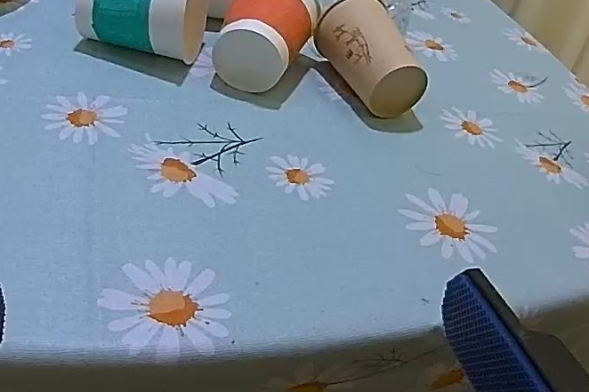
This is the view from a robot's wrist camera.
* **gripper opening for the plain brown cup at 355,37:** 2.2 inches
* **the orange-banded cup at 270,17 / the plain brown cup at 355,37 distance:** 2.8 inches
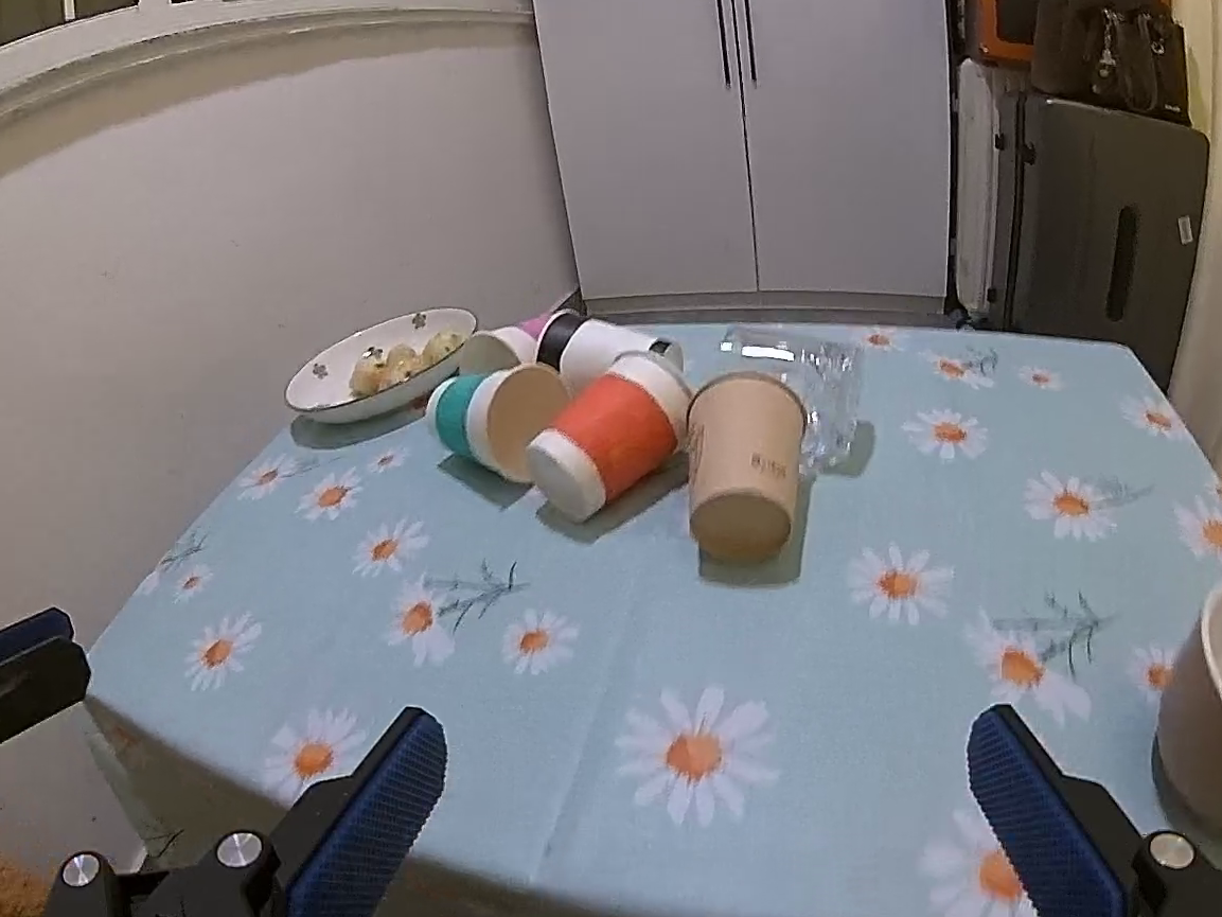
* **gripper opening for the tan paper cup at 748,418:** 2.2 inches
